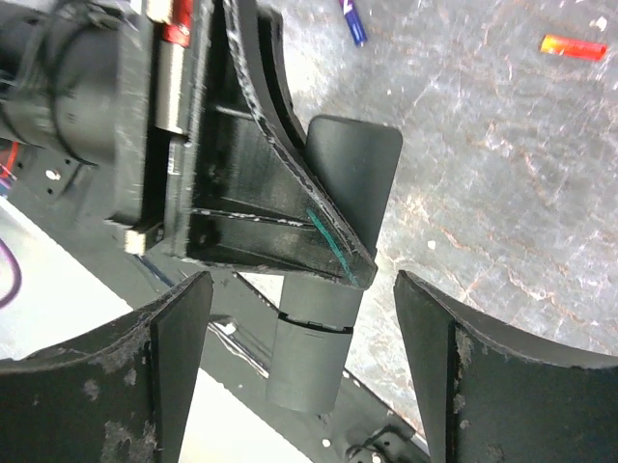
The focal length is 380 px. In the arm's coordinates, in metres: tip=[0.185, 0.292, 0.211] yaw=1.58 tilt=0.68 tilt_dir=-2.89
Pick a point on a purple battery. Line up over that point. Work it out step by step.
Purple battery: at (351, 13)
Going straight down, the gripper lands at: (307, 267)
Error right in the picture ≈ 0.004 m
Error up in the picture ≈ 0.151 m
Picture right, in the arm's axes = (cos(yaw), sin(yaw)) = (cos(1.58), sin(1.58)) = (-0.009, 1.000)
Picture up, in the arm's axes = (-sin(yaw), cos(yaw)) = (-1.000, -0.009)
Move = error right × picture right + error up × picture up = 0.004 × (-0.009, 1.000) + 0.151 × (-1.000, -0.009) = (-0.151, 0.003) m
Target = tip + move = (0.185, 0.292) + (-0.151, 0.003) = (0.034, 0.295) m
Distance to move = √((-0.151)² + 0.003²) = 0.151 m
Lined up already (within 0.02 m)? 0.151 ≥ 0.02, so no
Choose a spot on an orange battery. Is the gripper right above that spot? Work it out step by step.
Orange battery: at (554, 43)
Going straight down, the gripper lands at: (307, 267)
Error right in the picture ≈ 0.153 m
Error up in the picture ≈ 0.123 m
Picture right, in the arm's axes = (cos(yaw), sin(yaw)) = (cos(1.58), sin(1.58)) = (-0.009, 1.000)
Picture up, in the arm's axes = (-sin(yaw), cos(yaw)) = (-1.000, -0.009)
Move = error right × picture right + error up × picture up = 0.153 × (-0.009, 1.000) + 0.123 × (-1.000, -0.009) = (-0.124, 0.152) m
Target = tip + move = (0.185, 0.292) + (-0.124, 0.152) = (0.061, 0.444) m
Distance to move = √((-0.124)² + 0.152²) = 0.196 m
Lined up (within 0.02 m)? 0.196 ≥ 0.02, so no
